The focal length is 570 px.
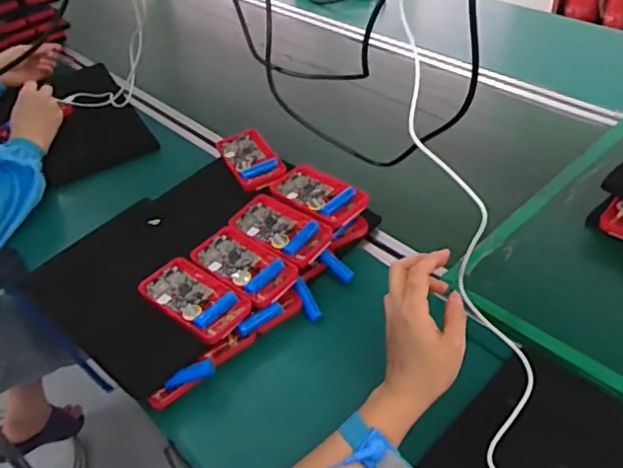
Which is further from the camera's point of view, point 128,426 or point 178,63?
point 178,63

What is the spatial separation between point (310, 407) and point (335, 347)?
0.226 feet

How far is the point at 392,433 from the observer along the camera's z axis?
47.0 cm

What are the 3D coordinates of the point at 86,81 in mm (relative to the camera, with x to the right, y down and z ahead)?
(-416, -281, 1055)

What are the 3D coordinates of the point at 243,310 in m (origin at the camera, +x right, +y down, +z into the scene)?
(-0.069, 0.078, 0.587)

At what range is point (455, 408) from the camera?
1.719 ft

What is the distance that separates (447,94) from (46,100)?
660 millimetres

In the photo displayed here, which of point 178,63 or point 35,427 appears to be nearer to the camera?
point 35,427

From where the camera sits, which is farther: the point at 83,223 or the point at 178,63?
the point at 178,63

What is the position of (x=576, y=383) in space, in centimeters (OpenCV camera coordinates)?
(23.9, 13.5, 51.7)

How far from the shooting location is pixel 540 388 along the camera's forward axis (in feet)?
1.688

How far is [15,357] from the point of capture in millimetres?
879

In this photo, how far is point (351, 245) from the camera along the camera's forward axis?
708mm

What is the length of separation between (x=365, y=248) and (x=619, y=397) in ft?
1.043

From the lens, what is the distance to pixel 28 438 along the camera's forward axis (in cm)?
114.5

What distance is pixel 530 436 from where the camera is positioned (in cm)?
49.2

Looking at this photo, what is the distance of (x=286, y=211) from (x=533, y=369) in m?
0.323

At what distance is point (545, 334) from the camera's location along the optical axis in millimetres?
574

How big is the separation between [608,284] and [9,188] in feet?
2.485

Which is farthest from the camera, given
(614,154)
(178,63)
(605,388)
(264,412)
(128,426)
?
(178,63)

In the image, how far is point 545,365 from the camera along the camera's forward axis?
1.732ft

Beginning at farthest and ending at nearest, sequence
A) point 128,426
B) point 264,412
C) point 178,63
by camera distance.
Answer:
point 178,63, point 128,426, point 264,412

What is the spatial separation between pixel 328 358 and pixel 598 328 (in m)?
0.286
